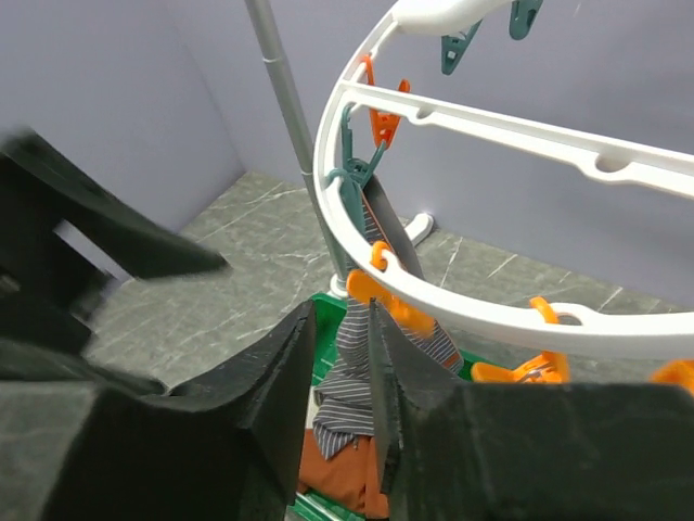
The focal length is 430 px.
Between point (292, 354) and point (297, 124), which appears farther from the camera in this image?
point (297, 124)

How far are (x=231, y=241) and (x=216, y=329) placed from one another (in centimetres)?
20.3

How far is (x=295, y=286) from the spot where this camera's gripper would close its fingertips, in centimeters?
58.6

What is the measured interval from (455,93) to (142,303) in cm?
64.8

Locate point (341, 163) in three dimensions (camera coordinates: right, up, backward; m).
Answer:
(-0.009, 0.059, -0.269)

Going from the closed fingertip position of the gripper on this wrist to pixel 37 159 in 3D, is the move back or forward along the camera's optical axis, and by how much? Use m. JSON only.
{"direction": "forward", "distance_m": 0.062}

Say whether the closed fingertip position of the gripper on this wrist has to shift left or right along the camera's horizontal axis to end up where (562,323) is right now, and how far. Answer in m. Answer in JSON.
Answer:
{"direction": "right", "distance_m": 0.070}

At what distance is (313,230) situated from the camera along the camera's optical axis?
0.808 meters

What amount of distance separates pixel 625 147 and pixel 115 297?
864 millimetres

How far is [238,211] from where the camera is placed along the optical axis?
898 mm

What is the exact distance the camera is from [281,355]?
0.313 ft

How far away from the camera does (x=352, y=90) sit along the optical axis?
0.285 meters

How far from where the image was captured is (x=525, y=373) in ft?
0.540

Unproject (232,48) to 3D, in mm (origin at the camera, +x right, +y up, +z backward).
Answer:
(-215, 367, -742)

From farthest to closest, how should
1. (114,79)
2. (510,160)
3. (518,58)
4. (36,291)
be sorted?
(114,79), (510,160), (518,58), (36,291)

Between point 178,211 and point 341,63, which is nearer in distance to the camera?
point 341,63

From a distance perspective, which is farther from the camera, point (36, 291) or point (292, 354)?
point (36, 291)

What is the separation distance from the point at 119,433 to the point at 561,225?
0.634 meters

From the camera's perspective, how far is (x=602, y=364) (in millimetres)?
531

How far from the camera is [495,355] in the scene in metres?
0.570

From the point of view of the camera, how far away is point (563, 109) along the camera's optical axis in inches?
19.00

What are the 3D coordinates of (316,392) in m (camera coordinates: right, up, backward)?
(-0.048, -0.166, -0.525)

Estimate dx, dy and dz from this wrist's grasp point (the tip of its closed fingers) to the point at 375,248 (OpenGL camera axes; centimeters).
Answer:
(1.5, 2.3, -4.4)

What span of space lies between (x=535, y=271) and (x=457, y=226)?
14.4 cm

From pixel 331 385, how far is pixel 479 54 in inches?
16.88

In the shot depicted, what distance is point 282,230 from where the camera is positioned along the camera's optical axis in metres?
0.827

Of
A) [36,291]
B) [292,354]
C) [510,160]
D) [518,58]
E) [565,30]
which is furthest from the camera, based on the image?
[510,160]
